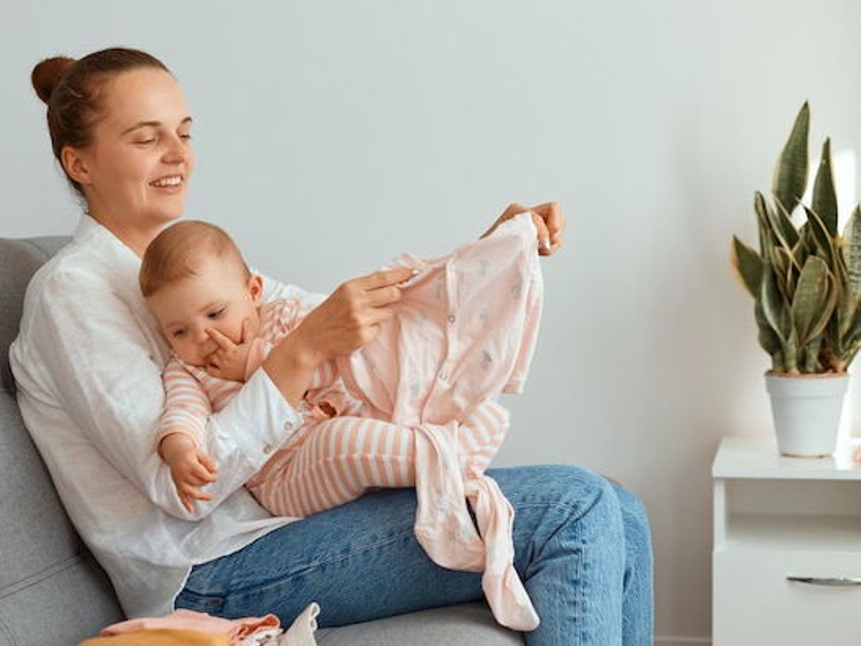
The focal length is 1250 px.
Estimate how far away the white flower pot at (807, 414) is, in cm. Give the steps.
Edge pixels: (807, 375), (807, 457)
Real span ≈ 17.0 cm
Apparent span = 457 - 375 = 82 px
Depth = focal length × real span / apparent span = 1250 × 17.0 / 82 = 259.1 cm
